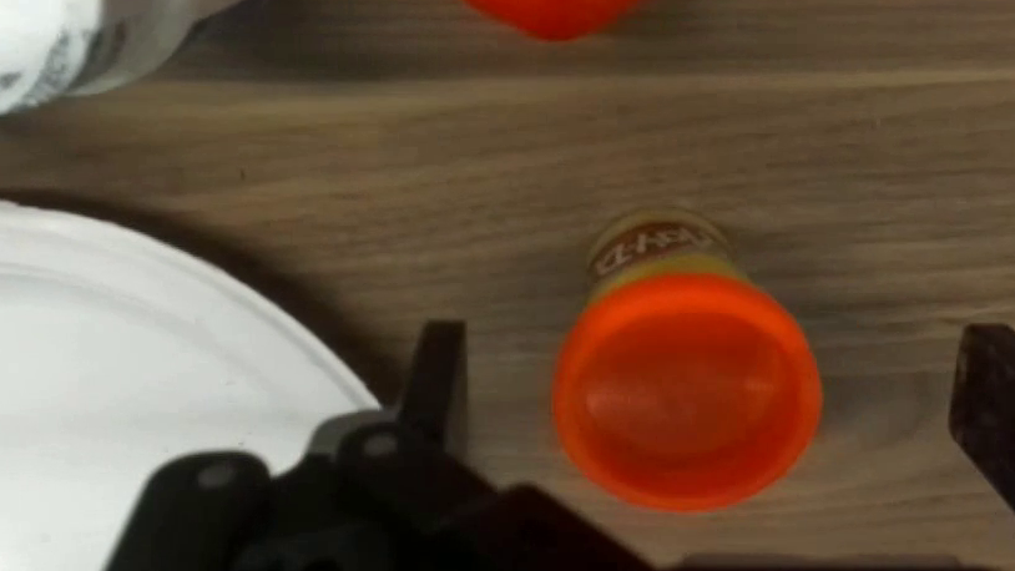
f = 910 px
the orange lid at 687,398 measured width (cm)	5
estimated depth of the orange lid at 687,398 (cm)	18
